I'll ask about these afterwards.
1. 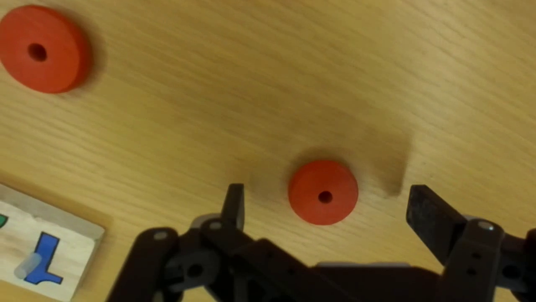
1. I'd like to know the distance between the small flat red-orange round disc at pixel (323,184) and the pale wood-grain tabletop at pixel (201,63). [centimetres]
8.5 centimeters
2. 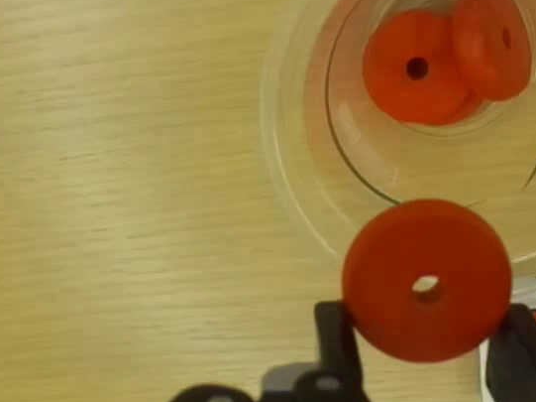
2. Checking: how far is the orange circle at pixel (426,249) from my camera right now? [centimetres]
15.5 centimeters
